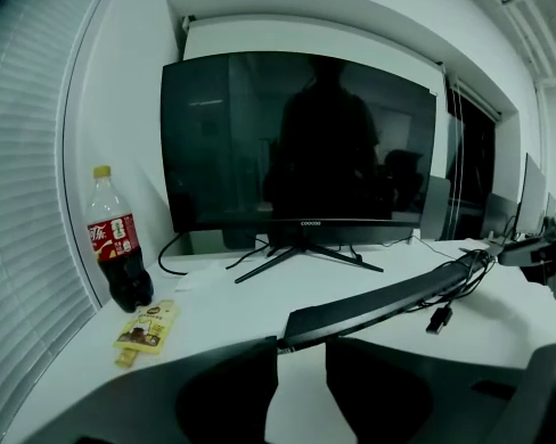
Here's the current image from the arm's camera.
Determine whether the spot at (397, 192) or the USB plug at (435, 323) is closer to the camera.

Pretty sure it's the USB plug at (435, 323).

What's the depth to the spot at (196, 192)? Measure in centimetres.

The depth is 36.2 cm.

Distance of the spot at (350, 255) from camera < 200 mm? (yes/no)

no

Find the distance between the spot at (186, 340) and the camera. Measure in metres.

Approximately 0.196 m.

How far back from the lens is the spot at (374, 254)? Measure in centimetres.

Maybe 45.5 cm.

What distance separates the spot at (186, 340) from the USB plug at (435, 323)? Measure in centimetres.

37.0 cm

